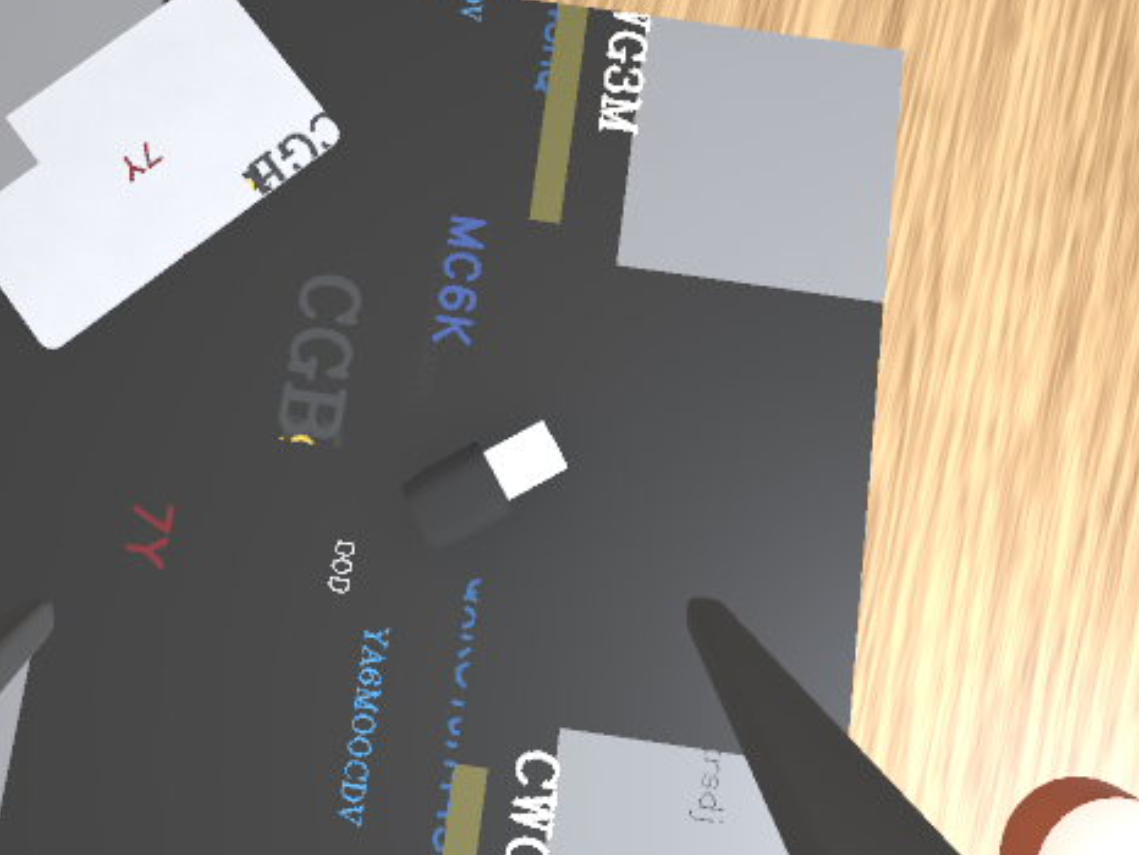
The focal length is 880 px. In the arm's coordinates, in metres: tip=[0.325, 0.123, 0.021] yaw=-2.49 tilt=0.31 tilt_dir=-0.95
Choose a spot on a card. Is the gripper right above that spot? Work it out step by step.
Card: at (130, 160)
Spot straight below the gripper: (408, 539)
Offset right in the picture ~ -0.066 m
Offset up in the picture ~ 0.090 m
Picture right, in the arm's axes = (cos(yaw), sin(yaw)) = (cos(-2.49), sin(-2.49)) = (-0.795, -0.606)
Picture up, in the arm's axes = (-sin(yaw), cos(yaw)) = (0.606, -0.795)
Move = offset right * picture right + offset up * picture up = -0.066 * (-0.795, -0.606) + 0.090 * (0.606, -0.795) = (0.107, -0.032) m
Goal = tip + move = (0.325, 0.123) + (0.107, -0.032) = (0.432, 0.091) m
Distance to move = sqrt(0.107**2 + (-0.032)**2) = 0.112 m
Lined up (within 0.02 m)? 0.112 >= 0.02, so no
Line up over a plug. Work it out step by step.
Plug: at (480, 484)
Spot straight below the gripper: (408, 539)
Offset right in the picture ~ 0.016 m
Offset up in the picture ~ 0.013 m
Picture right, in the arm's axes = (cos(yaw), sin(yaw)) = (cos(-2.49), sin(-2.49)) = (-0.795, -0.606)
Picture up, in the arm's axes = (-sin(yaw), cos(yaw)) = (0.606, -0.795)
Move = offset right * picture right + offset up * picture up = 0.016 * (-0.795, -0.606) + 0.013 * (0.606, -0.795) = (-0.005, -0.020) m
Goal = tip + move = (0.325, 0.123) + (-0.005, -0.020) = (0.320, 0.103) m
Distance to move = sqrt((-0.005)**2 + (-0.020)**2) = 0.021 m
Already lined up (within 0.02 m)? 0.021 >= 0.02, so no
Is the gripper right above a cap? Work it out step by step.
Cap: at (1098, 848)
Spot straight below the gripper: (408, 539)
Offset right in the picture ~ 0.143 m
Offset up in the picture ~ -0.061 m
Picture right, in the arm's axes = (cos(yaw), sin(yaw)) = (cos(-2.49), sin(-2.49)) = (-0.795, -0.606)
Picture up, in the arm's axes = (-sin(yaw), cos(yaw)) = (0.606, -0.795)
Move = offset right * picture right + offset up * picture up = 0.143 * (-0.795, -0.606) + (-0.061) * (0.606, -0.795) = (-0.151, -0.038) m
Goal = tip + move = (0.325, 0.123) + (-0.151, -0.038) = (0.174, 0.085) m
Distance to move = sqrt((-0.151)**2 + (-0.038)**2) = 0.156 m
Lined up (within 0.02 m)? 0.156 >= 0.02, so no
